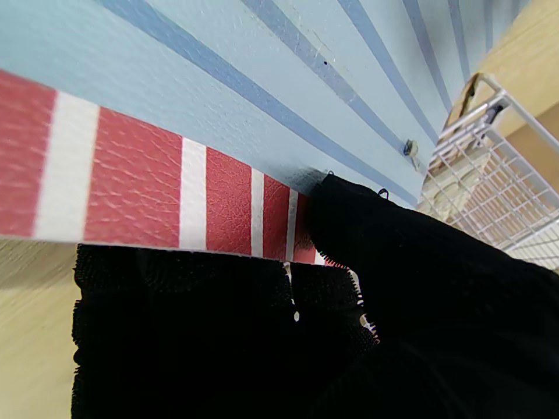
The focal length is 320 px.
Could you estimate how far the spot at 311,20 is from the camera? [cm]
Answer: The camera is 8.9 centimetres from the spot at 311,20.
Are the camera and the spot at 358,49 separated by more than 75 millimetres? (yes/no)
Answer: yes
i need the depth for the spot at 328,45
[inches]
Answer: It's about 3.9 inches away.
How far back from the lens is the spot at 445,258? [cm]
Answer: Somewhere near 6.1 centimetres.
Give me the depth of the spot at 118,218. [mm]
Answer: Approximately 63 millimetres.
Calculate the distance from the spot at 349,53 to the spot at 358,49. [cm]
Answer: Around 0.5 centimetres.
